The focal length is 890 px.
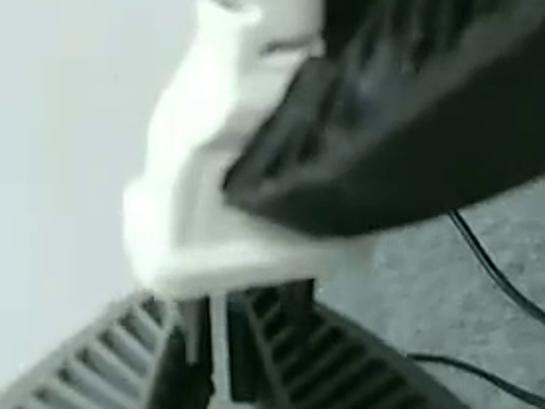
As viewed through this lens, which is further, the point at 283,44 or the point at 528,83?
the point at 283,44

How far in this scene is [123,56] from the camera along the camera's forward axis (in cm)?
56.5

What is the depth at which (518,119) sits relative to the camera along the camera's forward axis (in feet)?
0.184

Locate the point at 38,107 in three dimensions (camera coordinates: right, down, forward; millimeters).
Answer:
(-139, -58, 534)

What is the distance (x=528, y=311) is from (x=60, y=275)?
285 millimetres

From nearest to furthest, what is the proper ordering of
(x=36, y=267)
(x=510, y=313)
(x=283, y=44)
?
1. (x=283, y=44)
2. (x=510, y=313)
3. (x=36, y=267)

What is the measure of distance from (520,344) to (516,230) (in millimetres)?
83

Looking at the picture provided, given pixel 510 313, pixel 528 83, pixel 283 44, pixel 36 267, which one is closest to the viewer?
pixel 528 83

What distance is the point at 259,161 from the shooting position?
0.075 meters

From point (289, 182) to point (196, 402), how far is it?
5.6cm

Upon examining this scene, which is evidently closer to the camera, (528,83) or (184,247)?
(528,83)

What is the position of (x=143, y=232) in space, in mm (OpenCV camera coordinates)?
(-12, 3, 83)

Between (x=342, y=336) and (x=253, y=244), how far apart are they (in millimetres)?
30

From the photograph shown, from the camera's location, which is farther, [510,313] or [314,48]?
[510,313]

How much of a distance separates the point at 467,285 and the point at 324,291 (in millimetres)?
87

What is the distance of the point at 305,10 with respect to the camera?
2.93 inches

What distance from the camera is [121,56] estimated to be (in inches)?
22.19

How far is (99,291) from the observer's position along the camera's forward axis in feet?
1.864

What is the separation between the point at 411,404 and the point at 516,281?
13.61 inches

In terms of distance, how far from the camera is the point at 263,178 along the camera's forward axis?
74mm

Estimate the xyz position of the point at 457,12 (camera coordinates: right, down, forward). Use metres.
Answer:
(0.012, -0.012, 0.056)

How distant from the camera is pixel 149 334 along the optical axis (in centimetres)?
10.8

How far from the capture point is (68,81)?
1.783ft
